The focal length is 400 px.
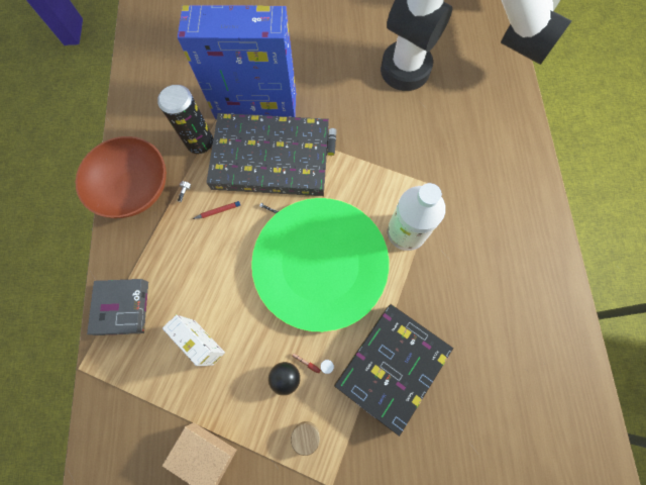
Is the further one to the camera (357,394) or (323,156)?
(323,156)

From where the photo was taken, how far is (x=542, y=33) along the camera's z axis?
2.138 ft

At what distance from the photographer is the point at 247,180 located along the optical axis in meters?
0.689

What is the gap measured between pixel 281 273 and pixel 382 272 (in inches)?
6.64

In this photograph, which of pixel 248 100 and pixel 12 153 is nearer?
pixel 248 100

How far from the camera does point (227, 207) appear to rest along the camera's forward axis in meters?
0.697

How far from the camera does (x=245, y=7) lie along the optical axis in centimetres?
58.4

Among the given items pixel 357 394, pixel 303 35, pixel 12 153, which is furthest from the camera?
pixel 12 153

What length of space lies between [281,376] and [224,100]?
1.579 feet

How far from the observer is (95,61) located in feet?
5.794

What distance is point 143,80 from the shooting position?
79.0 cm

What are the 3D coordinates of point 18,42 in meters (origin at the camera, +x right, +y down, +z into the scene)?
(-1.387, -0.908, 1.800)

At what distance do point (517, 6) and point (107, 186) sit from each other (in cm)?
74.9

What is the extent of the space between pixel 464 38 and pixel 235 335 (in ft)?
2.410

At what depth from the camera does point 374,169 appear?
28.54 inches

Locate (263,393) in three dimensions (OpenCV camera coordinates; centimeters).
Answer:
(-9.2, 23.5, 61.6)

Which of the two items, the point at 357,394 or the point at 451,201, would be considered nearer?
the point at 357,394

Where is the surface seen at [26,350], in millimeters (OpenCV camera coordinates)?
(-1057, 383, 1409)

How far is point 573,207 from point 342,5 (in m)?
1.227

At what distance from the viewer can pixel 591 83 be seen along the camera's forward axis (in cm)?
170.4

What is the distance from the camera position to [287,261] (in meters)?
0.673

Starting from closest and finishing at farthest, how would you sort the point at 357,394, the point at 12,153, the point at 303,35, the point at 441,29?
the point at 357,394
the point at 441,29
the point at 303,35
the point at 12,153

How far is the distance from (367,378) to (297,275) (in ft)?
0.655
